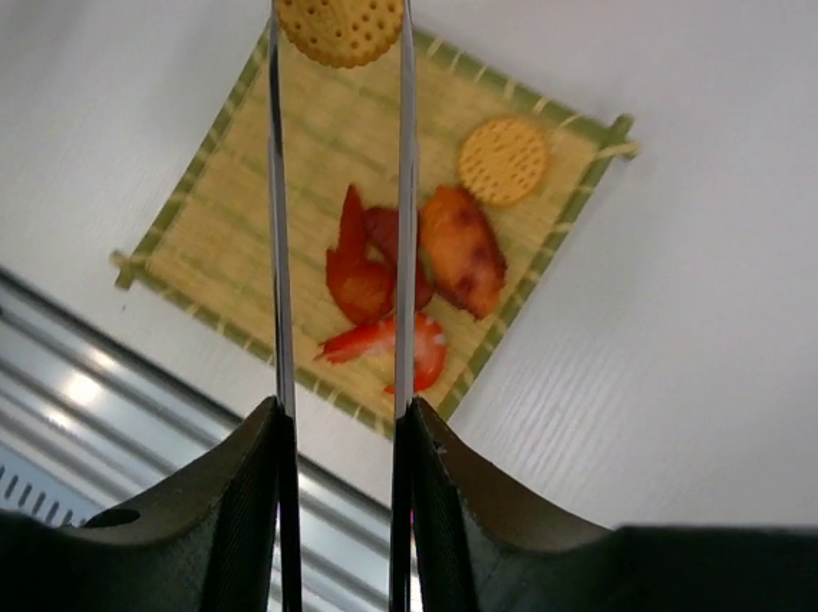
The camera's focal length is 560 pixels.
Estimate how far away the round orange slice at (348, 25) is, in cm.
19.9
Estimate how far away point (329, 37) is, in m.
0.20
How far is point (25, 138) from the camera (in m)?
0.36
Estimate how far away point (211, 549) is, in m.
0.06
